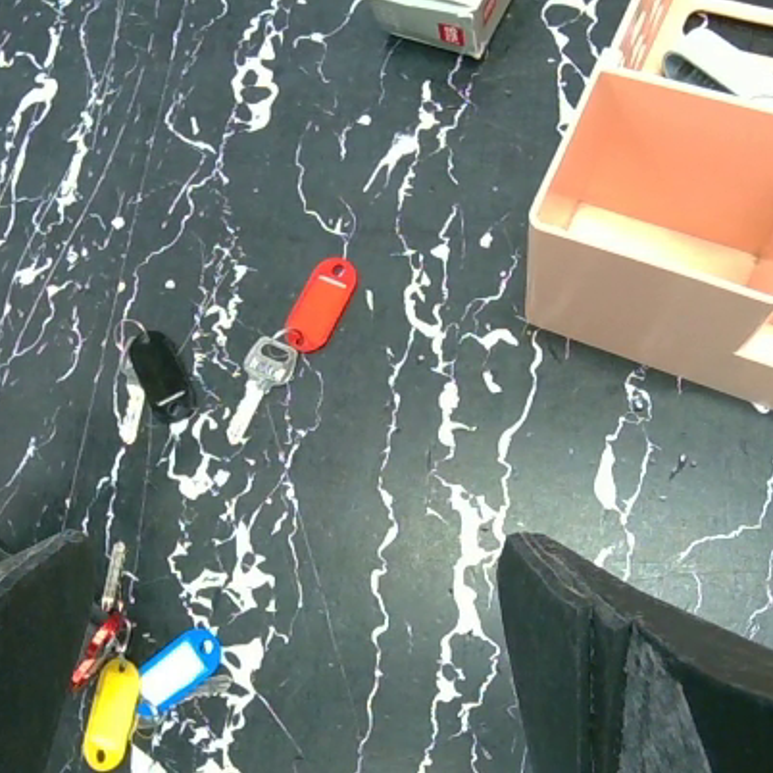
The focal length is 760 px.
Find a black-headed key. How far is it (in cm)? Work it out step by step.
Pixel: (158, 375)
Edge pixels: (143, 332), (182, 420)
Size in the image = √((182 - 143)² + (420 - 332)²) = 96 px
Real size ≈ 4.8 cm
Depth = focal length · real size / size in the image = 760 · 4.8 / 96 = 38.0 cm
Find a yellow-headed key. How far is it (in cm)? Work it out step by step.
Pixel: (110, 710)
Edge pixels: (101, 772), (124, 657)
Size in the image = √((124 - 101)² + (772 - 657)²) = 117 px
Real size ≈ 5.0 cm
Depth = focal length · real size / size in the image = 760 · 5.0 / 117 = 32.5 cm
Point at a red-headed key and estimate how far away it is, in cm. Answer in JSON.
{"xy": [324, 302], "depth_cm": 35.3}
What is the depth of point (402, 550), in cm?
32.6
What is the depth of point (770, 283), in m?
0.261
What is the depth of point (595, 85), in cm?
25.5
